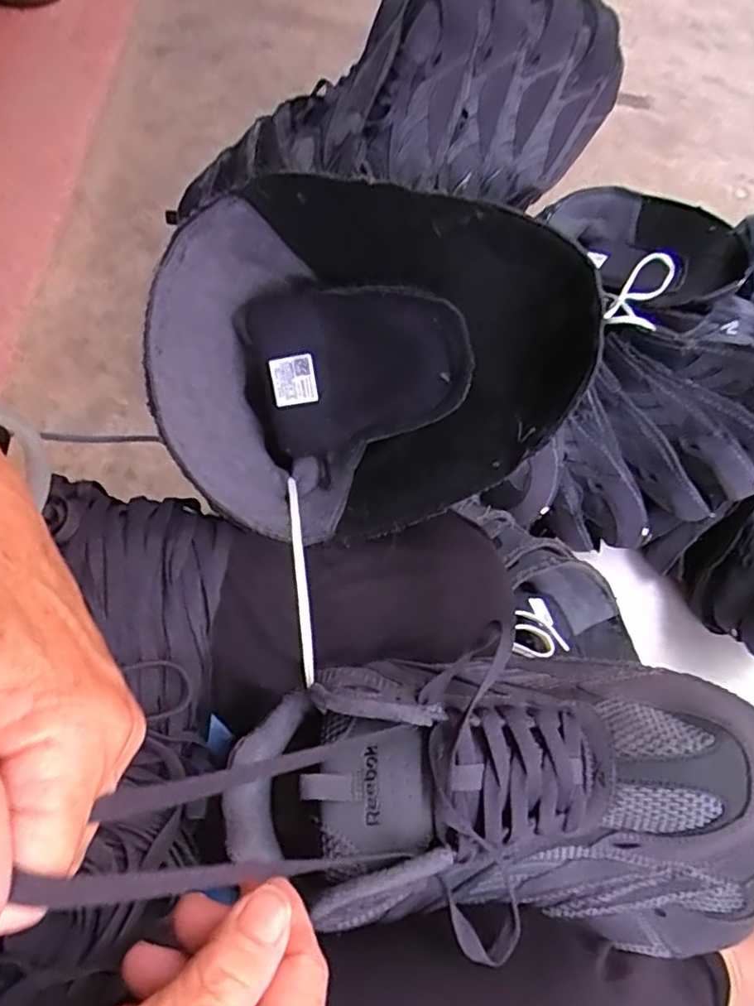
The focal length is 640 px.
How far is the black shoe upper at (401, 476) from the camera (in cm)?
33.2
